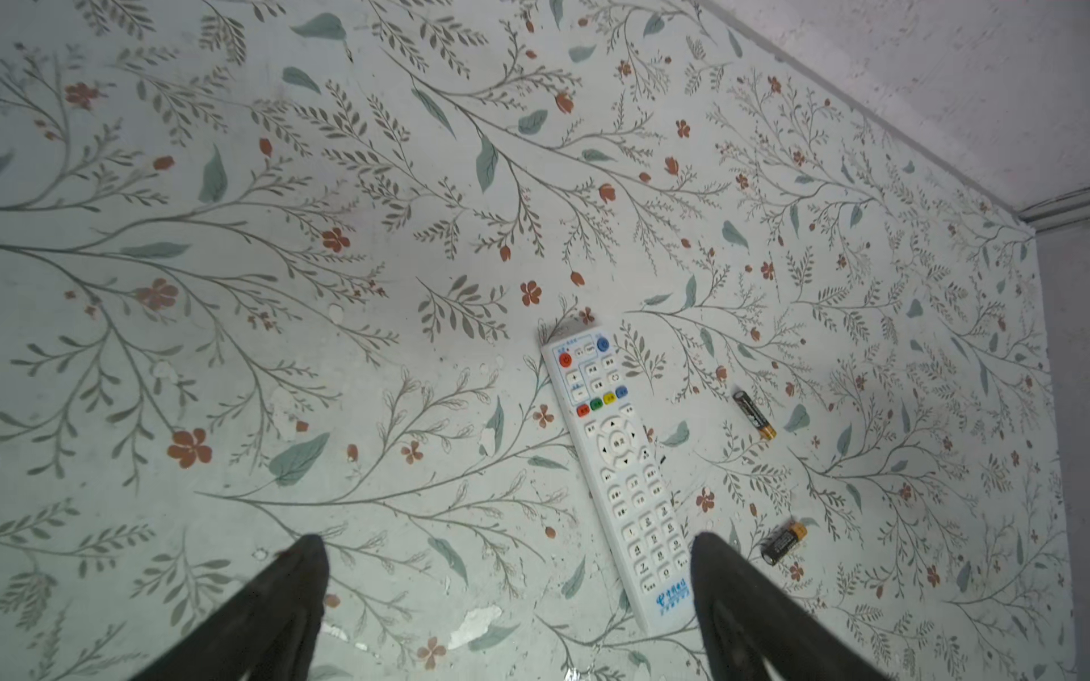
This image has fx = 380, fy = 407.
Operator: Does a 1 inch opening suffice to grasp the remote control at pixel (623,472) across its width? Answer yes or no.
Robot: no
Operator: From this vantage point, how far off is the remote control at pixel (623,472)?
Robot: That's 248 millimeters.
